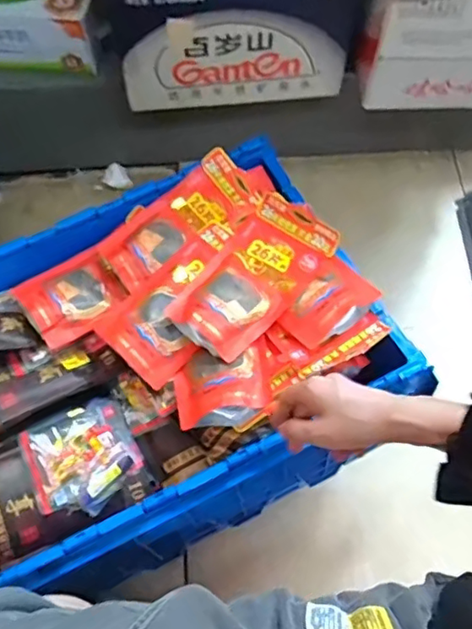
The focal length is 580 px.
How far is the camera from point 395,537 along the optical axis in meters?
0.927

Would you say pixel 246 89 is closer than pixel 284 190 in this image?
No

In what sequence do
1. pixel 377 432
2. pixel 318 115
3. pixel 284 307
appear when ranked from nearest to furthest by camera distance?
1. pixel 377 432
2. pixel 284 307
3. pixel 318 115

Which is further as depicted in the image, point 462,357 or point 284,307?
point 462,357

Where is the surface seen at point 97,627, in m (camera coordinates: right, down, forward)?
(-0.102, 0.232, 0.426)

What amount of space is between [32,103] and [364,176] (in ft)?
2.465

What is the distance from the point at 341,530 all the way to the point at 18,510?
0.537m

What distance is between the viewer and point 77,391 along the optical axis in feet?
2.380

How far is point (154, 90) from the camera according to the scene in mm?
988

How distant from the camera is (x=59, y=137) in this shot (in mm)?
1278

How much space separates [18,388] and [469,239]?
0.932 meters

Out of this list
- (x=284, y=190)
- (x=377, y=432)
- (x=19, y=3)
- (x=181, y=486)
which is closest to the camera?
(x=377, y=432)

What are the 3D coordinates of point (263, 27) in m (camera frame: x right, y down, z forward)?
(0.043, -0.441, 0.904)

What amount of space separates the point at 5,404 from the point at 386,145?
3.311 ft

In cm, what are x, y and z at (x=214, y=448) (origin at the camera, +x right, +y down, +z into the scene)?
(-2.4, 15.6, 67.4)

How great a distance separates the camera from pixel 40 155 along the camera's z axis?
128.1cm

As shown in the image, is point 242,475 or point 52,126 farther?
point 52,126

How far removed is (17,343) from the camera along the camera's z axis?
74.7 centimetres

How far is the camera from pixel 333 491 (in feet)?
3.137

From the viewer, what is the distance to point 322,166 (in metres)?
1.449

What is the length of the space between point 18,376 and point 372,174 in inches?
37.52

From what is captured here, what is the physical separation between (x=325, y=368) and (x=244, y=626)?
1.048ft

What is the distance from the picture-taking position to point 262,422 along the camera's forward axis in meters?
0.672
